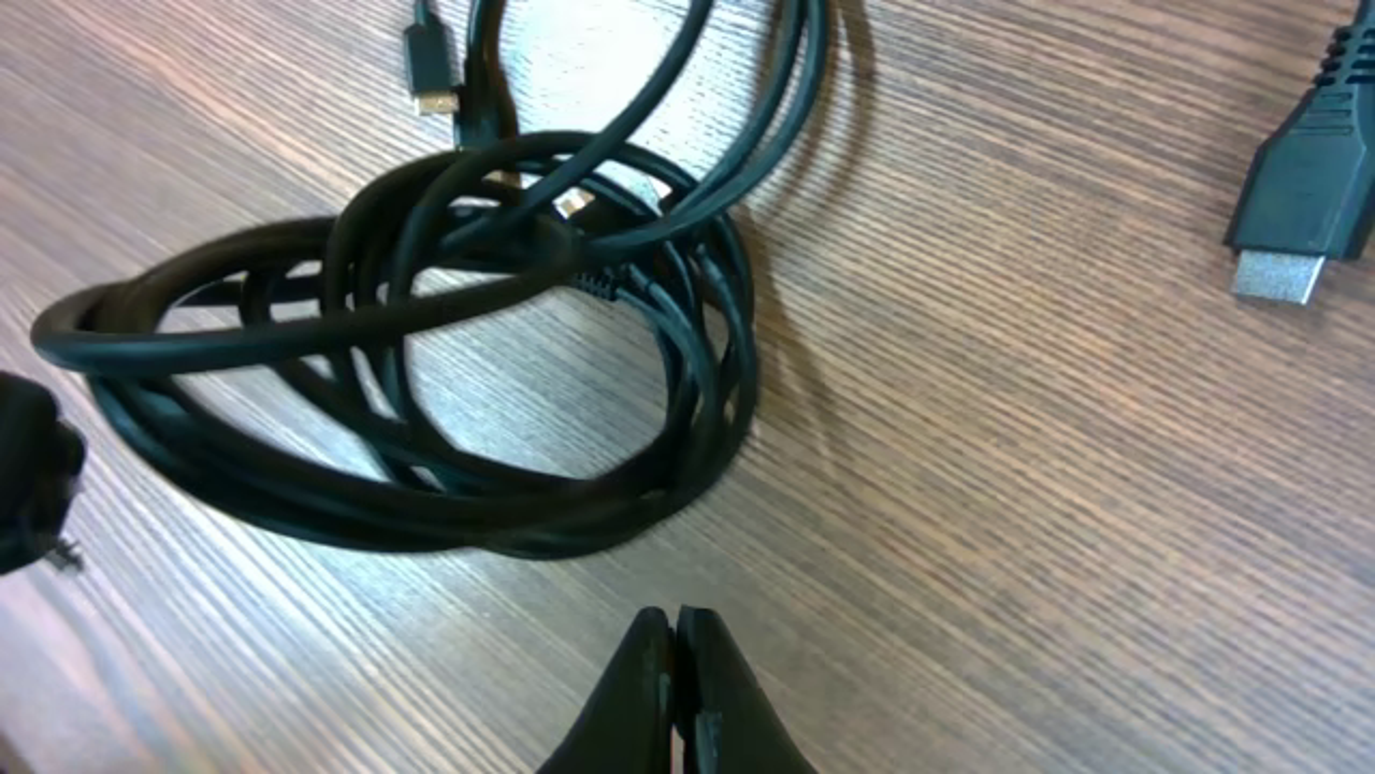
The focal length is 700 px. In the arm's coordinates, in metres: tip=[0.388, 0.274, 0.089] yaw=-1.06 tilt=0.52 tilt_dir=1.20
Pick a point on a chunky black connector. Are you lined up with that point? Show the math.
Chunky black connector: pixel (39, 443)
Where the gripper would land: (808, 504)
Offset right in the picture ≈ -0.050 m
Offset up in the picture ≈ 0.029 m
Picture right, in the arm's axes = (cos(yaw), sin(yaw)) = (cos(-1.06), sin(-1.06)) = (0.489, -0.872)
Picture up, in the arm's axes = (-sin(yaw), cos(yaw)) = (0.872, 0.489)
Move = offset right × picture right + offset up × picture up = -0.050 × (0.489, -0.872) + 0.029 × (0.872, 0.489) = (0.001, 0.058) m
Goal = tip + move = (0.388, 0.274) + (0.001, 0.058) = (0.389, 0.332) m
Length of the move = √(0.001² + 0.058²) = 0.058 m
Lined up (within 0.02 m)? 0.058 ≥ 0.02, so no
